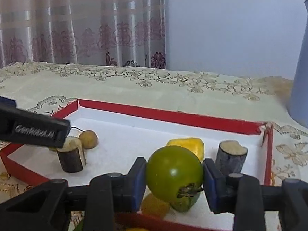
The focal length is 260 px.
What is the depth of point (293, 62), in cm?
105.6
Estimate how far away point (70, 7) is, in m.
1.002
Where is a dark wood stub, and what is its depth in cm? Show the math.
Position in the image: (232, 157)
Edge pixels: (216, 153), (244, 162)
Size in the image = √((244 − 216)² + (162 − 153)²) = 29 px
Actual size ≈ 3.4 cm
Distance = focal length × actual size / size in the image = 260 × 3.4 / 29 = 30.5 cm
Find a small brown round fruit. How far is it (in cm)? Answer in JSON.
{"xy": [88, 139], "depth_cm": 33.8}
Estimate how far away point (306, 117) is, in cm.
40.4
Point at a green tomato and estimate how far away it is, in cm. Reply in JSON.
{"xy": [175, 180], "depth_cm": 12.1}
